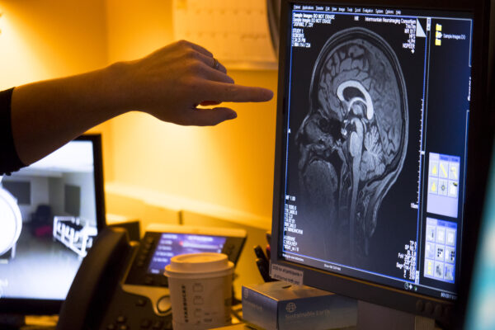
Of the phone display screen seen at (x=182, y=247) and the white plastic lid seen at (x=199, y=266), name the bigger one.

The phone display screen, by longest dimension.

